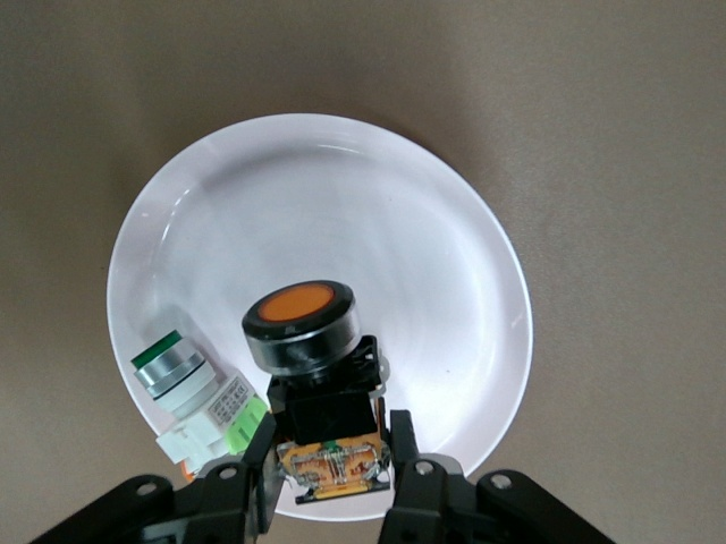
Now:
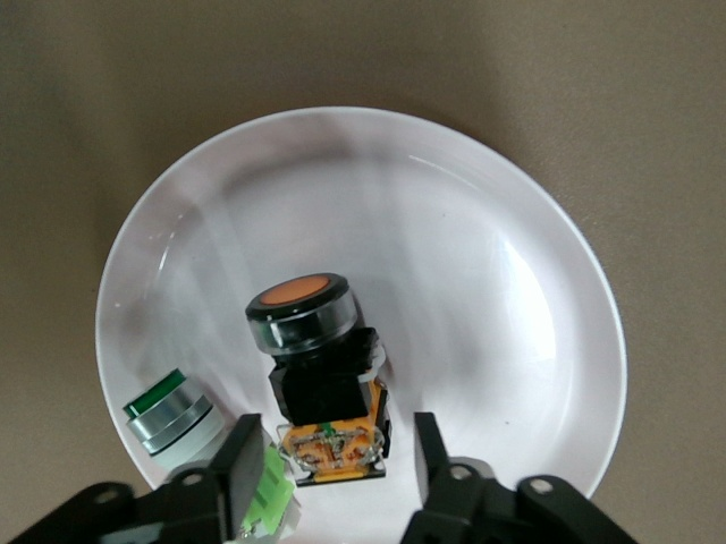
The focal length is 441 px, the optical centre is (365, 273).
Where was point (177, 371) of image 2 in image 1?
[175, 331]
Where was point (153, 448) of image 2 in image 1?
[156, 392]
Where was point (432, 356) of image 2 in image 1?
[386, 316]
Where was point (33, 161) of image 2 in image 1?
[52, 158]
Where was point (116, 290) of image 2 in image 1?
[123, 264]
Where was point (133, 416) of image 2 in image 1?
[138, 367]
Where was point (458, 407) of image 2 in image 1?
[408, 358]
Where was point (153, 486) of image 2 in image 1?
[156, 429]
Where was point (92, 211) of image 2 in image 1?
[102, 200]
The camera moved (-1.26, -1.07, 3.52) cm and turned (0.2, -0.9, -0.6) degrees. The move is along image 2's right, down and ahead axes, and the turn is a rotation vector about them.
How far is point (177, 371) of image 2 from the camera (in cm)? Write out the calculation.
Match in image 1: (175, 331)
Lens distortion: small
Without the rotation = (175, 331) rotated by (-0.2, 0.9, 0.6) degrees = (182, 330)
Disparity in y = 330 - 371 = -41 px
Pixels from centre = 330 - 273 = 57 px
Depth = (focal length * move down - pixels from centre * move ahead) / disparity = (441 * (-1.07) - 57 * 3.52) / (-41) = (-471.87 - 200.64) / (-41) = -672.51 / (-41) = 16.4 cm
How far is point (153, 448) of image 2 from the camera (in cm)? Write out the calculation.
Match in image 1: (156, 392)
Lens distortion: small
Without the rotation = (156, 392) rotated by (-0.2, 0.9, 0.6) degrees = (163, 391)
Disparity in y = 391 - 448 = -57 px
Pixels from centre = 391 - 273 = 118 px
Depth = (focal length * move down - pixels from centre * move ahead) / disparity = (441 * (-1.07) - 118 * 3.52) / (-57) = (-471.87 - 415.36) / (-57) = -887.23 / (-57) = 15.6 cm
